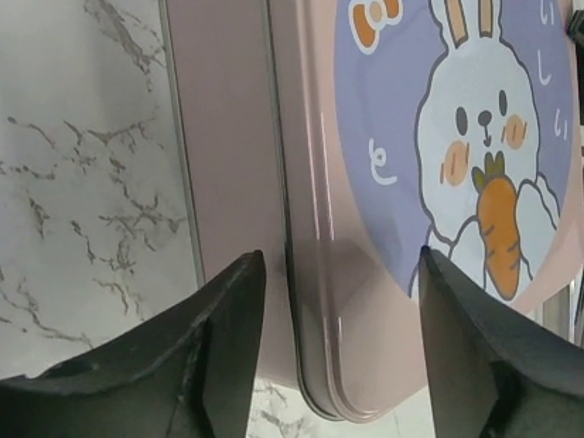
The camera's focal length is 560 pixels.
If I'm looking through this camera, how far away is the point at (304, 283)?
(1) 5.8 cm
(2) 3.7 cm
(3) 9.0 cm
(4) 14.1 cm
(4) 14.1 cm
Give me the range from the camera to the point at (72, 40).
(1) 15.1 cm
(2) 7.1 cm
(1) 15.1 cm
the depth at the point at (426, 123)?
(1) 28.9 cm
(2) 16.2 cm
(2) 16.2 cm
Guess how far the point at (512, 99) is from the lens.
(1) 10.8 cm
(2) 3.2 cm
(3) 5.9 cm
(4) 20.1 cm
(4) 20.1 cm
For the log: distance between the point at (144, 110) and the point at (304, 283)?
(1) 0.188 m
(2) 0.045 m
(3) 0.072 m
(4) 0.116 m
(3) 0.072 m
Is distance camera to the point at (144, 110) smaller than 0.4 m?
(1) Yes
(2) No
(1) Yes
